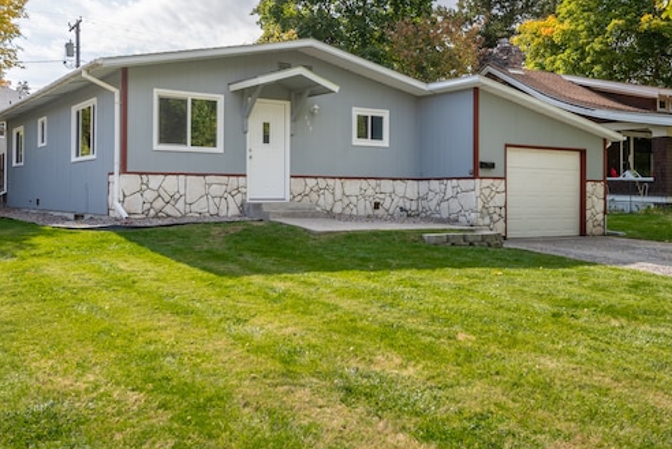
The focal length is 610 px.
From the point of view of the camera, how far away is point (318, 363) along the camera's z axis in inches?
140

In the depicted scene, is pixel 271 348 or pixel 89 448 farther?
pixel 271 348

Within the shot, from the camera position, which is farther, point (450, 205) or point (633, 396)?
point (450, 205)

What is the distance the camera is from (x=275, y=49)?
11882mm

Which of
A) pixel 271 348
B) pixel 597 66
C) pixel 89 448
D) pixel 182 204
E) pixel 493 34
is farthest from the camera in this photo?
pixel 493 34

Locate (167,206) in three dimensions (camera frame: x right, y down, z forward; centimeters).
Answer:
(-302, -32, 1087)

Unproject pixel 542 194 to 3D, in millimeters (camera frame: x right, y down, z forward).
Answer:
(4413, -650, 13264)

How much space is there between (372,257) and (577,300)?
8.80 feet

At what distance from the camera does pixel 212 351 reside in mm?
3723

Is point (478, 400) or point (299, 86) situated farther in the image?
point (299, 86)

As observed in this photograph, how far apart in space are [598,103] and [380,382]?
1915cm

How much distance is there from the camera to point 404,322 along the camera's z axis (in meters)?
4.47

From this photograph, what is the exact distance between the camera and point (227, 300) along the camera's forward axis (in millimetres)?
4997

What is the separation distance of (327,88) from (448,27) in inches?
564

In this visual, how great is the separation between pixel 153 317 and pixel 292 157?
26.5ft

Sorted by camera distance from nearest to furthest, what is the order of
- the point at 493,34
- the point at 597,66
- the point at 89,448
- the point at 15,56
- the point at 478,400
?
1. the point at 89,448
2. the point at 478,400
3. the point at 15,56
4. the point at 597,66
5. the point at 493,34

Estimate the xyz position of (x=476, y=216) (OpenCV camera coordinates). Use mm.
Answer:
(2719, -166, 12054)

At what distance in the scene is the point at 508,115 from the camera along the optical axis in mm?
12497

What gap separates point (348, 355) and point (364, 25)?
76.0 ft

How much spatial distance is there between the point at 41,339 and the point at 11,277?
7.62ft

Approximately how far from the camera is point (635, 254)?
32.4 feet

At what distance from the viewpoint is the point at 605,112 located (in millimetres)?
18238

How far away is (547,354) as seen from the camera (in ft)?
12.8
